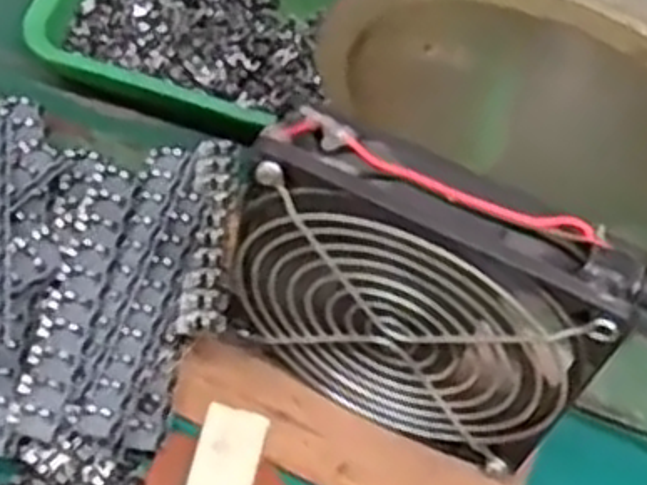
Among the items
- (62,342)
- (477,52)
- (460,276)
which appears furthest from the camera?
(477,52)

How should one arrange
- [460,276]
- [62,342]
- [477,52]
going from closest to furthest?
[460,276] < [62,342] < [477,52]

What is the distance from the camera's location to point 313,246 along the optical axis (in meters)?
0.343

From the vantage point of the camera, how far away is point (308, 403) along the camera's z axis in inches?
16.34

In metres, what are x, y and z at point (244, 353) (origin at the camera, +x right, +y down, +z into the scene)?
(-0.030, 0.042, 0.418)

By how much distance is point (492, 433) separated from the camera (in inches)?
14.98

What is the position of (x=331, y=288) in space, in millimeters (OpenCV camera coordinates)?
(3, 15, 364)

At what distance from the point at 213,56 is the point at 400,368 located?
7.38 inches

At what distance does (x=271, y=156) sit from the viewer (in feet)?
1.076

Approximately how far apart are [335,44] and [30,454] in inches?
6.99

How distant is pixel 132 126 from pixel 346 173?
186mm

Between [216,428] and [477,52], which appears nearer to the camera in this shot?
[216,428]

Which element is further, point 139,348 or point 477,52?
point 477,52

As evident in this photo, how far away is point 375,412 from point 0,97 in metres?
0.201

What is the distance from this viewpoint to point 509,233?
324 millimetres

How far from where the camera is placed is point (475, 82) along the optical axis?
462mm

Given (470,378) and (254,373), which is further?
(254,373)

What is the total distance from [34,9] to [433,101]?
0.183 meters

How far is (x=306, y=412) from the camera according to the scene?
41.3 cm

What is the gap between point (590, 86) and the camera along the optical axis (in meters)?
0.434

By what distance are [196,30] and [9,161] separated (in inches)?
4.87

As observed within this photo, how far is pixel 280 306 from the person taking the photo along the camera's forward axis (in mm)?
382

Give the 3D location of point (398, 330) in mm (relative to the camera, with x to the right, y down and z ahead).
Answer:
(24, 28, 361)
